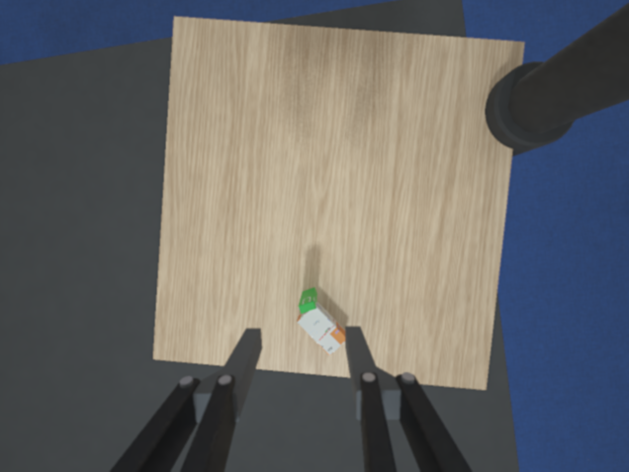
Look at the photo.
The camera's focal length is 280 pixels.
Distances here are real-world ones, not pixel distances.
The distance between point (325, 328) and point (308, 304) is 5.5 cm.
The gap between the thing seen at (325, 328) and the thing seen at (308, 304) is 0.6 cm.
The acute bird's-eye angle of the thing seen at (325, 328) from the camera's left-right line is 46 degrees.
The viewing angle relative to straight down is 3 degrees.
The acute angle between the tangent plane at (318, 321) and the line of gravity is 90 degrees.
